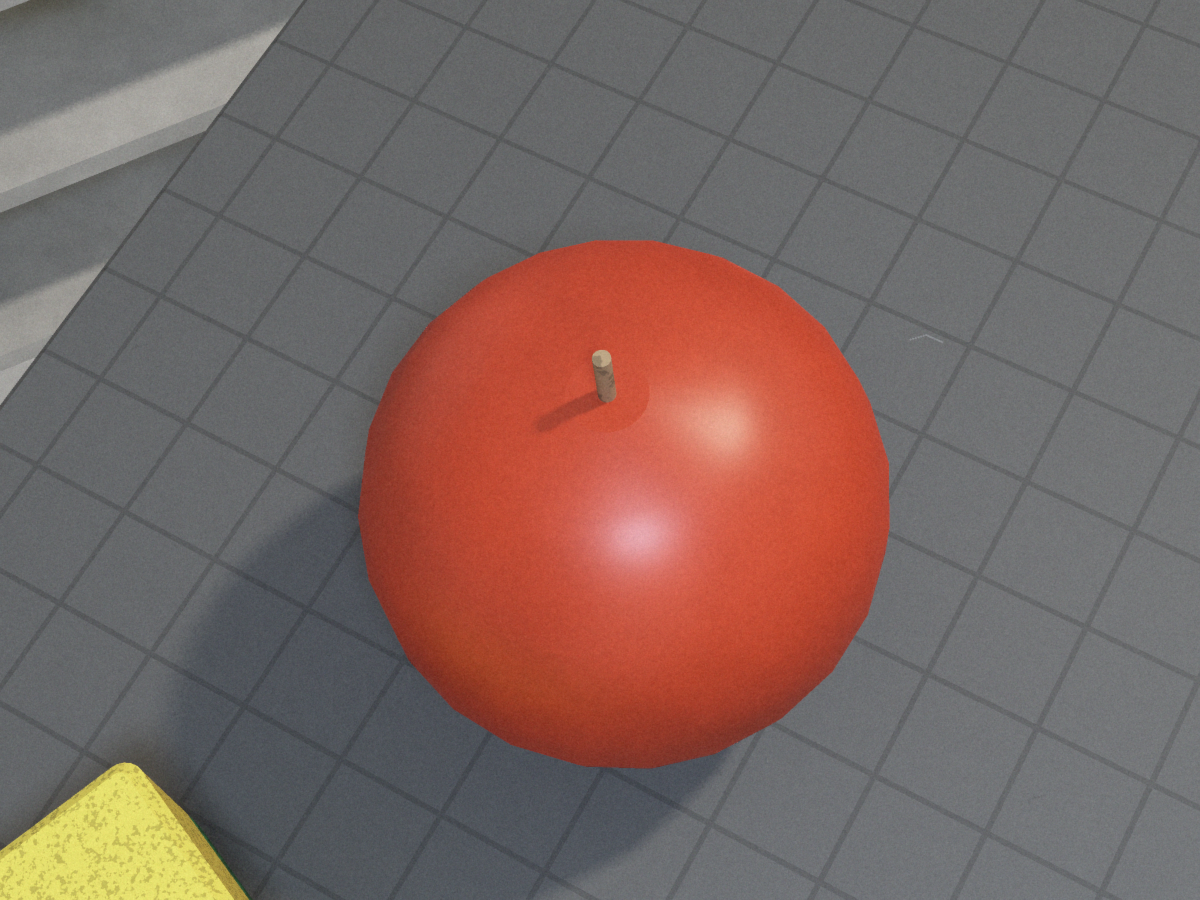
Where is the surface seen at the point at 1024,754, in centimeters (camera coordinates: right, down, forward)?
(6.7, 4.8, 30.6)

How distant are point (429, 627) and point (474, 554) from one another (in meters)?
0.016

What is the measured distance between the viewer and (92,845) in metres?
0.275

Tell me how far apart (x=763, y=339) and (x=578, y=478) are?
3.4 centimetres

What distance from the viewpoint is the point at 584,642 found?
0.840ft

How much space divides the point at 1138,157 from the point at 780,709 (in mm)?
138

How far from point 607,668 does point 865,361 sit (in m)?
0.103

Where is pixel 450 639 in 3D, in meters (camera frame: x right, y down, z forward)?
(-0.020, 0.026, 0.265)

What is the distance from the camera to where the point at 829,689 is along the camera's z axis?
31.3 cm

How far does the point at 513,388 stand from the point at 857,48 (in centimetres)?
13.9

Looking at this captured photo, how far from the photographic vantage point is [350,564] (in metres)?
0.329

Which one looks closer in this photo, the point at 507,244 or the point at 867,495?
the point at 867,495

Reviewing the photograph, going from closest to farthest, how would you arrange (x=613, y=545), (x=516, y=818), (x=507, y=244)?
(x=613, y=545) < (x=516, y=818) < (x=507, y=244)

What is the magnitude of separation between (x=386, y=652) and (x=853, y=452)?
9.4 centimetres

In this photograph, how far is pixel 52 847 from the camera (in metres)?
0.275

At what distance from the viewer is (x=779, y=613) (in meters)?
0.260

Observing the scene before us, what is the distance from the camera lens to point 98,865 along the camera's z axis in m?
0.274

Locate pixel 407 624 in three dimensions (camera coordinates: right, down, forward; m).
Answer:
(-0.027, 0.025, 0.272)

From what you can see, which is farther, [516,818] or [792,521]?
[516,818]

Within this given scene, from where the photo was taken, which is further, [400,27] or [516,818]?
[400,27]

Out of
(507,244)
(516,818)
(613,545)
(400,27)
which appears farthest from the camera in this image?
(400,27)

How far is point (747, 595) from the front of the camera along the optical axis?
0.842 feet

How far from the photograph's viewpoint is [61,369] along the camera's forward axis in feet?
1.146
